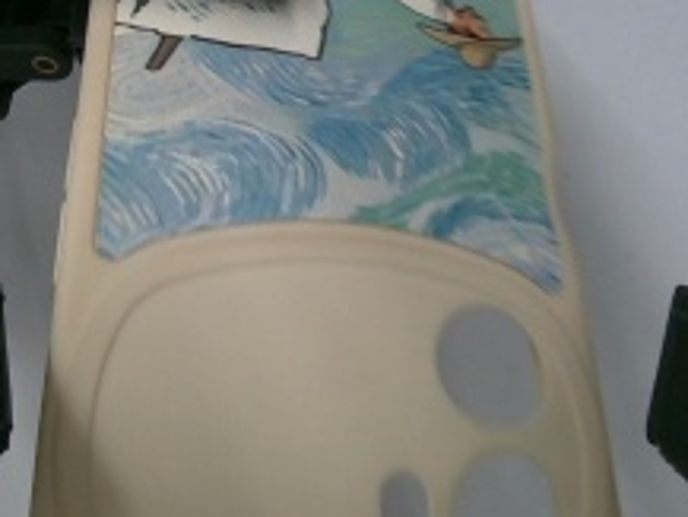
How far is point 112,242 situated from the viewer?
81 millimetres

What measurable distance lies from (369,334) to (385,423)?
10mm

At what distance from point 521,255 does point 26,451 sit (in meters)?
0.16

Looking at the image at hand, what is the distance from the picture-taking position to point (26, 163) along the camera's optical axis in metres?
0.22

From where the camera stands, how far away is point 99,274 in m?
0.08

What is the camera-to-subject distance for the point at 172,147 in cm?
8.6

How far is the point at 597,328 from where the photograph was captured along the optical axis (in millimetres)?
194

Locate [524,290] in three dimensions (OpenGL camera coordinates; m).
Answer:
(0.022, -0.004, -0.088)

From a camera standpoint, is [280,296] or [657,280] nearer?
[280,296]

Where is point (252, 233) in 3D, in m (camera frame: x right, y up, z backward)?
(-0.011, 0.003, -0.084)

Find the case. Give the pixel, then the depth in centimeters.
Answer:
(334, 350), 8.1 centimeters

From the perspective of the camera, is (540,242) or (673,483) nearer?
(540,242)

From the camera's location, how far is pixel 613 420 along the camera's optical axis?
183mm

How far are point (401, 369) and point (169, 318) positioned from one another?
0.091 feet

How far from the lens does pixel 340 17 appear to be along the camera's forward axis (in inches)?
3.81

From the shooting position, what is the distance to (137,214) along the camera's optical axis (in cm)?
8.2

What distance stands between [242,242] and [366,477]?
31 mm

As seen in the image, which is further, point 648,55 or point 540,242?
point 648,55
